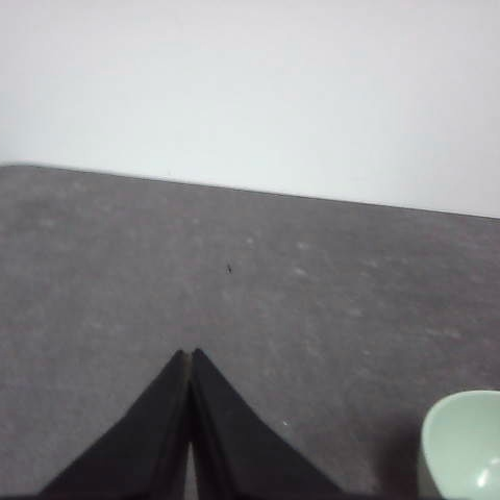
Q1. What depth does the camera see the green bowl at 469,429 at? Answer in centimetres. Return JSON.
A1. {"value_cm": 28.1}

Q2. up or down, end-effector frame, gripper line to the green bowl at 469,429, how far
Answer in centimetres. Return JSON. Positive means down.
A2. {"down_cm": 12.7}

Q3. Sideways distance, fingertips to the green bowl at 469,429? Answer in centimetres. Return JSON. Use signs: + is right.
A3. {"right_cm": 16.4}

